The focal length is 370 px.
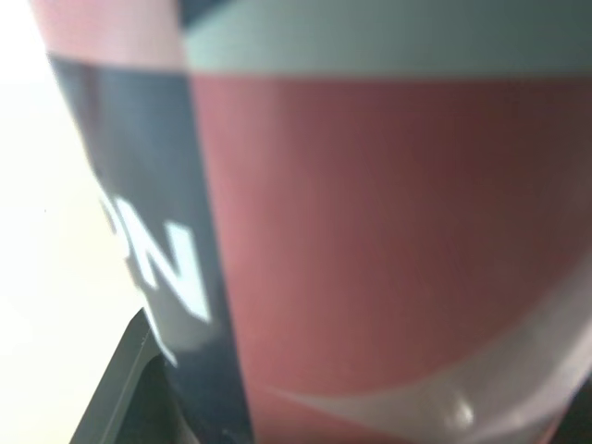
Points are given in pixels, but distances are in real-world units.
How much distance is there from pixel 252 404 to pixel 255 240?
1.22 inches

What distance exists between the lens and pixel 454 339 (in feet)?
0.168

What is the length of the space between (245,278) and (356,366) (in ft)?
0.067

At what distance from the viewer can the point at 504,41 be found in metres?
0.041

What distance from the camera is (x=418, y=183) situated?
0.042 meters

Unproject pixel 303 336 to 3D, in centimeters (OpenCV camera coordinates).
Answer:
(0.1, 1.6, 5.1)

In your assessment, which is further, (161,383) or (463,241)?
(161,383)

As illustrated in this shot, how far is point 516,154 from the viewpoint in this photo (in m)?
0.043

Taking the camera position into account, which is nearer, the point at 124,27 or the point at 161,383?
the point at 124,27

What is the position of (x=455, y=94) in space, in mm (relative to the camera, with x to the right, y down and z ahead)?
(18, -14, 41)

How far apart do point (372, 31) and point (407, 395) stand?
0.051 m

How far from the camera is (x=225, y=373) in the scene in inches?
2.34

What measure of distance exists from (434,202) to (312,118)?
0.057 feet

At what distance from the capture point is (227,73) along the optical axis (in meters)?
0.042

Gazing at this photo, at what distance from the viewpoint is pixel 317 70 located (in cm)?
4.0

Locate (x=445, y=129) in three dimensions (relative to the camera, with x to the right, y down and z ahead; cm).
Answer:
(1.7, -1.0, 4.2)

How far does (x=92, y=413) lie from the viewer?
0.196 ft

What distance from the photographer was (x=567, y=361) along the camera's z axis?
0.062m

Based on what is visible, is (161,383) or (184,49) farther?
(161,383)
